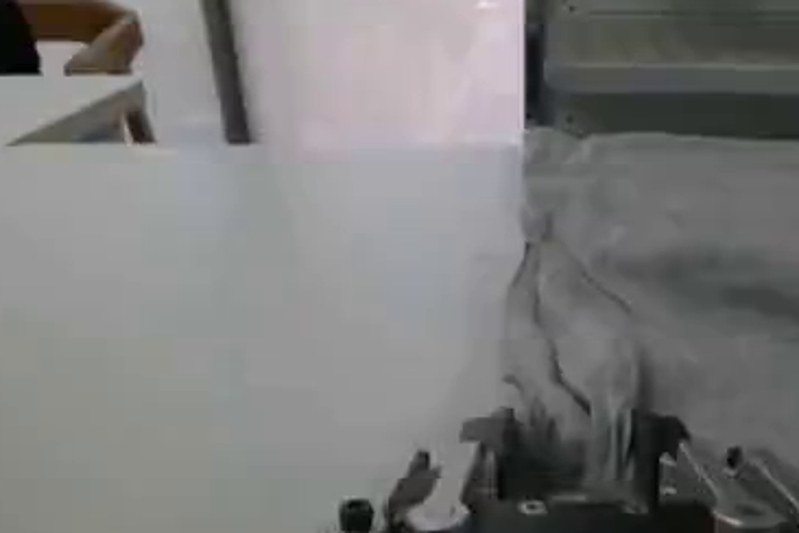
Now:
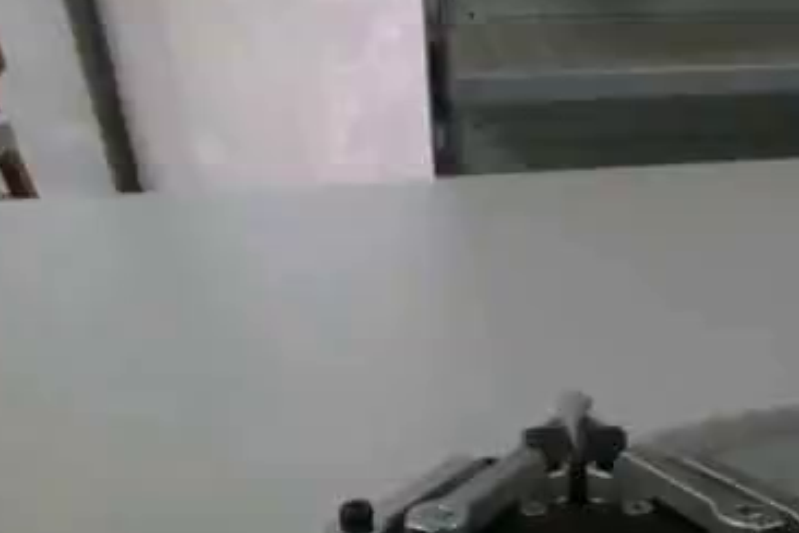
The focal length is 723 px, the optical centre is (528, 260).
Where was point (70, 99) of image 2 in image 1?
[197, 78]
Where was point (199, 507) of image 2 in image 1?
[275, 401]
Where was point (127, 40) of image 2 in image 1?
[250, 25]
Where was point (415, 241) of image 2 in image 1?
[496, 199]
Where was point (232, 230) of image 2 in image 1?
[327, 179]
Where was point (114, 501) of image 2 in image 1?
[202, 389]
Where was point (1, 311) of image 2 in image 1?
[121, 232]
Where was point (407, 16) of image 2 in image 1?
[511, 11]
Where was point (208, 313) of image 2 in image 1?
[299, 246]
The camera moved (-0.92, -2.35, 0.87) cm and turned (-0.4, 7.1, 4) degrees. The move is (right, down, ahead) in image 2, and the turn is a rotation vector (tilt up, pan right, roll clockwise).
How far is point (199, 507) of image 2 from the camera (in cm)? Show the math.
In image 1: (275, 401)
Lens distortion: small
Corrected for the turn = (275, 401) rotated by (0.4, -7.1, -4) degrees = (181, 424)
Shift in y = 424 - 507 = -83 px
Pixels from centre = 424 - 260 = 164 px
Depth = (focal length · move down - pixels from centre · move ahead) / shift = (723 · (-2.35) - 164 · 0.87) / (-83) = (-1699.05 - 142.68) / (-83) = -1841.73 / (-83) = 22.2 cm
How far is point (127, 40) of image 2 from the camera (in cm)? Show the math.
In image 1: (250, 25)
Lens distortion: small
Corrected for the turn = (250, 25) rotated by (0.4, -7.1, -4) degrees = (123, 30)
Shift in y = 30 - 40 = -10 px
Pixels from centre = 30 - 260 = -230 px
Depth = (focal length · move down - pixels from centre · move ahead) / shift = (723 · (-2.35) - (-230) · 0.87) / (-10) = (-1699.05 - (-200.1)) / (-10) = -1498.95 / (-10) = 149.9 cm
